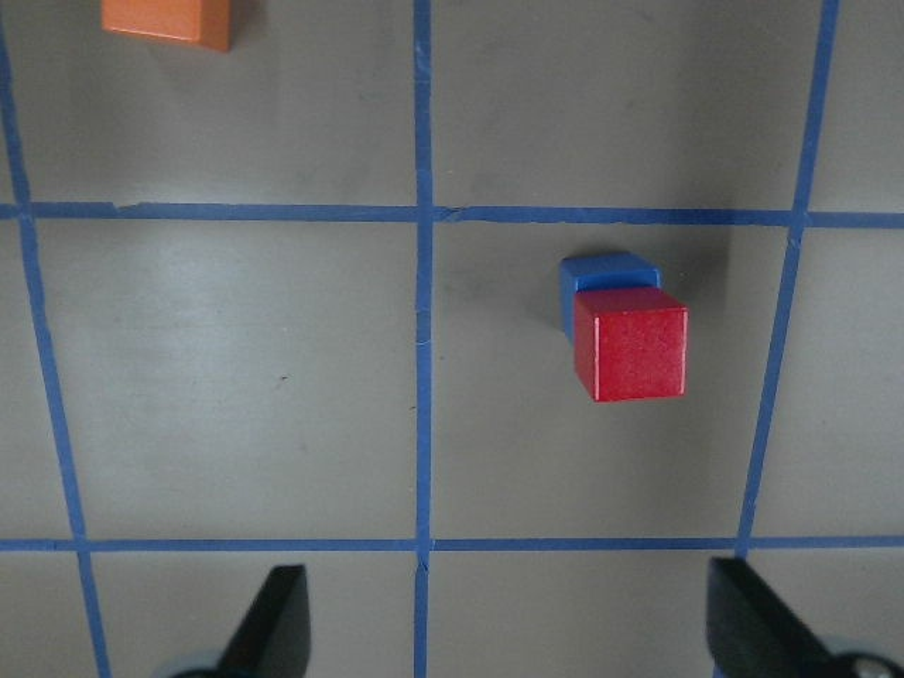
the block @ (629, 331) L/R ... Right
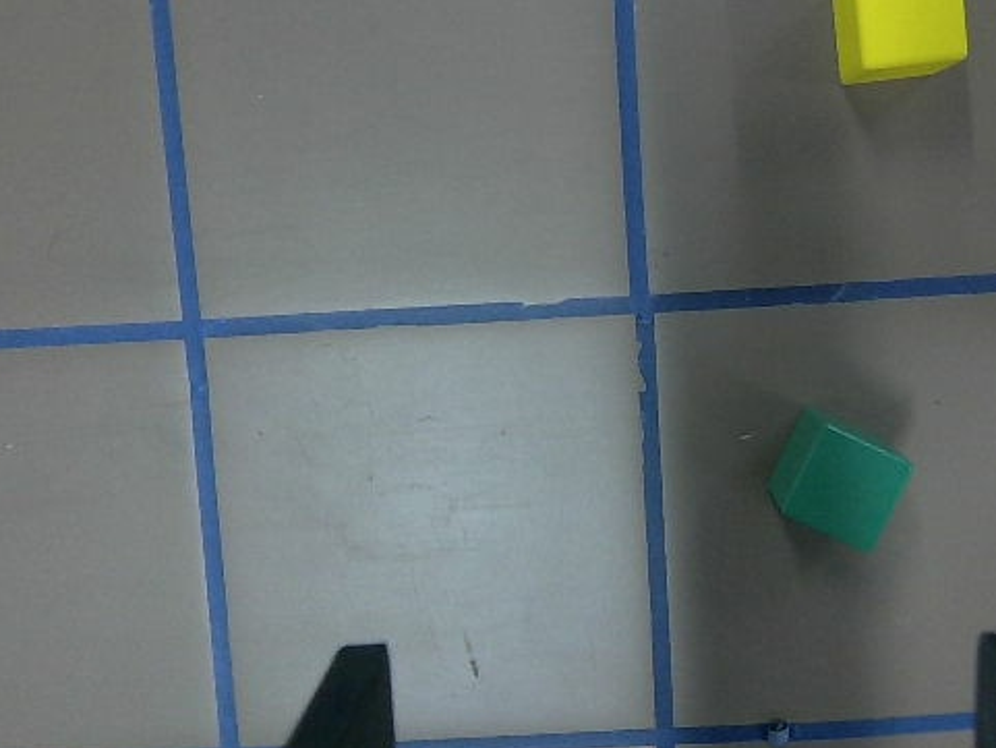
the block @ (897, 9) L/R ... Right
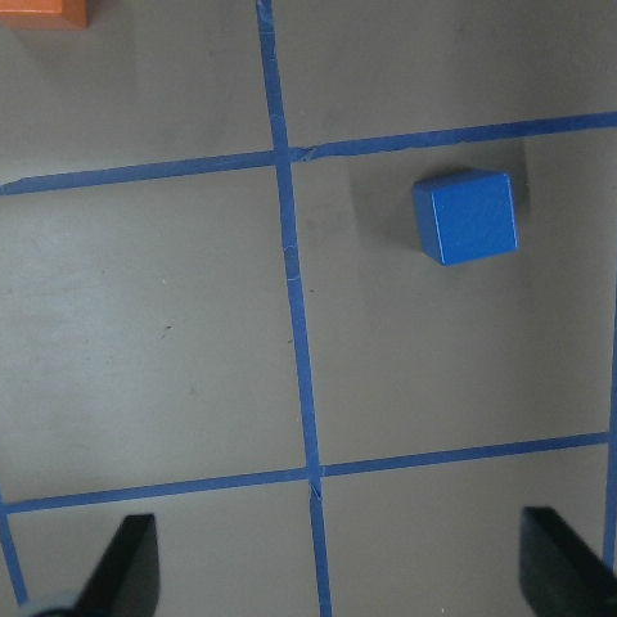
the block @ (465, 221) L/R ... Right
